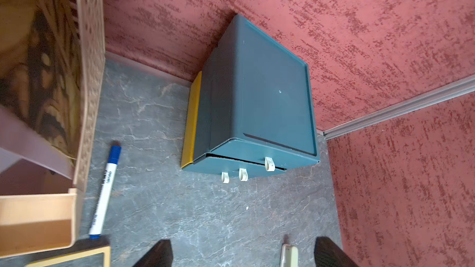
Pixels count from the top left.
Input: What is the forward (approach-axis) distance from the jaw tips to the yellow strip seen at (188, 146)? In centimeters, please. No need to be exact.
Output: 26
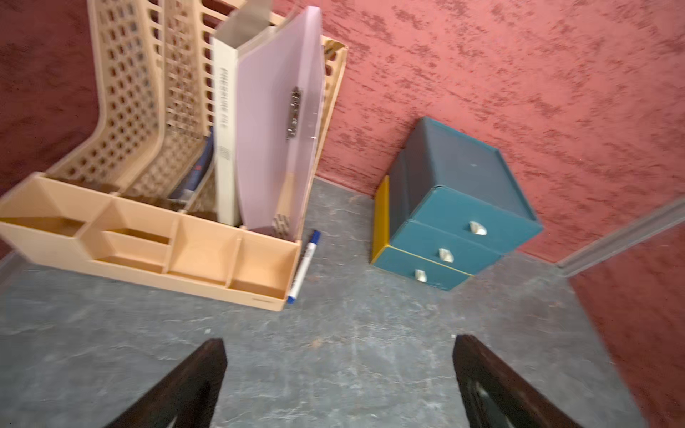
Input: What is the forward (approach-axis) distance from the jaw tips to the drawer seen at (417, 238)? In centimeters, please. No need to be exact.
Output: 28
